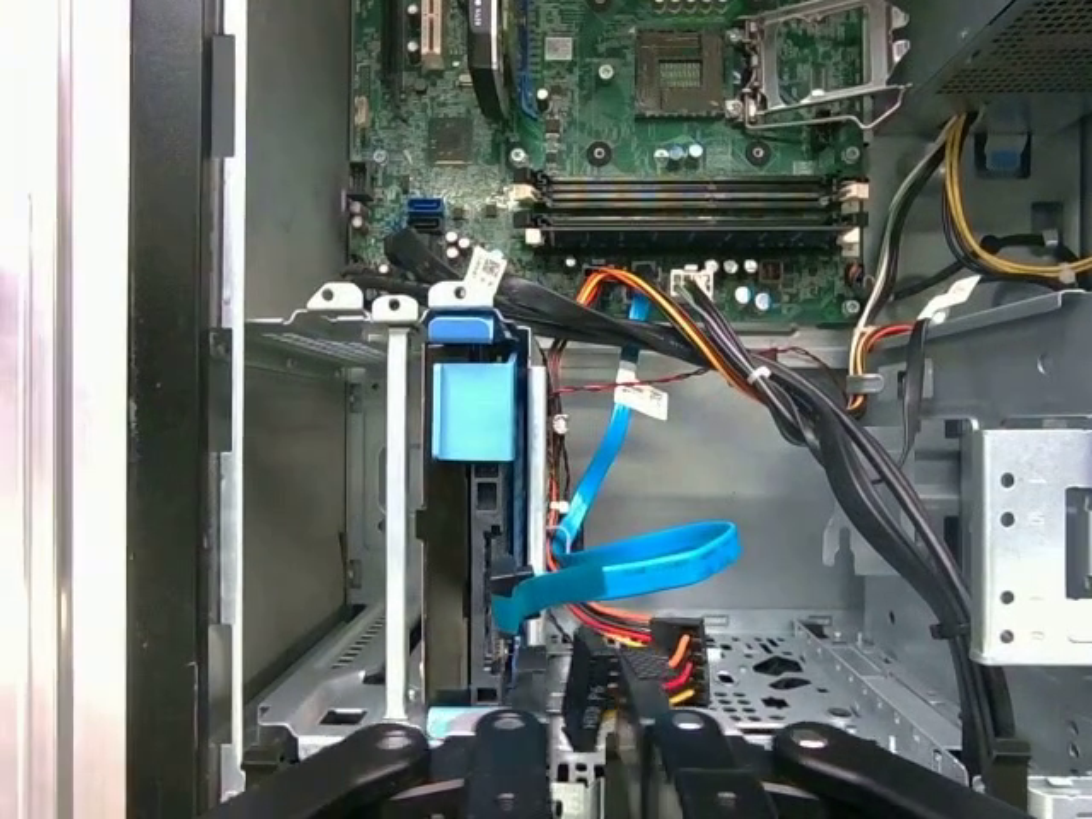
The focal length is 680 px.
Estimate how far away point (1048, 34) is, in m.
0.242
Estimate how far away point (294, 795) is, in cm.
9.3
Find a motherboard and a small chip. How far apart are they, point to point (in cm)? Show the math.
Motherboard: pixel (570, 137), depth ≈ 32.1 cm
Small chip: pixel (449, 132), depth ≈ 32.3 cm
Gap across the image ≈ 5.8 cm
Depth gap = 32.3 - 32.1 = 0.2 cm
Total distance = √(gap across the image² + depth gap²) = √(5.8² + 0.2²) = 5.8 cm
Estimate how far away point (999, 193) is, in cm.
32.3
